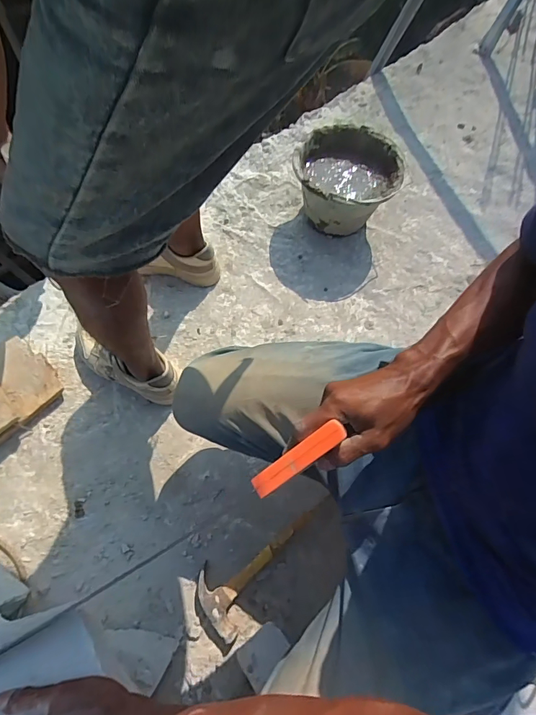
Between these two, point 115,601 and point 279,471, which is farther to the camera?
point 115,601

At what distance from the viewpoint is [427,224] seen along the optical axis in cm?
105.2

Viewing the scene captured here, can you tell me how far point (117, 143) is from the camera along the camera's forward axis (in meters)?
0.28

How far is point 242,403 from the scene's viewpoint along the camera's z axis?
0.57 metres

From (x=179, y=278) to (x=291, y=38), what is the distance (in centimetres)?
74.8

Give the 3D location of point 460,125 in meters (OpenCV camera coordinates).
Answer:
(0.562, -0.678, 1.196)

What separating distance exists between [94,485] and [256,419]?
1.286 feet

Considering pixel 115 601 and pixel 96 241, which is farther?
pixel 115 601

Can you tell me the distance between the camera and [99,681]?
41.4 centimetres

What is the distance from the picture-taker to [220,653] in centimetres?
67.7

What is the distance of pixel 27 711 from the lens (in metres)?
0.40

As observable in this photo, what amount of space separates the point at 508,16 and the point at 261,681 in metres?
1.83

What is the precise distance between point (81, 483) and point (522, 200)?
123.9 cm

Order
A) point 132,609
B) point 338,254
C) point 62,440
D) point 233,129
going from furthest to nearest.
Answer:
point 338,254
point 62,440
point 132,609
point 233,129

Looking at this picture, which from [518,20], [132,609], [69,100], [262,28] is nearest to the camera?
[262,28]

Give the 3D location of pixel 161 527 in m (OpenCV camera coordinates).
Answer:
(-0.193, 0.308, 0.744)

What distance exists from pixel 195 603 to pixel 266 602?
12.1 cm

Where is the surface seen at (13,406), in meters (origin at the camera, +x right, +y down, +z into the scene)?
(-0.481, 0.092, 0.774)

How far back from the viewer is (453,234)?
103.9cm

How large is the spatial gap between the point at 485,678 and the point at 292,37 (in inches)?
23.17

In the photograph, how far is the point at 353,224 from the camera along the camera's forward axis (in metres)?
0.98

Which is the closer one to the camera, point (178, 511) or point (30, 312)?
point (178, 511)

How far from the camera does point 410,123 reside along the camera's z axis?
1.20 m
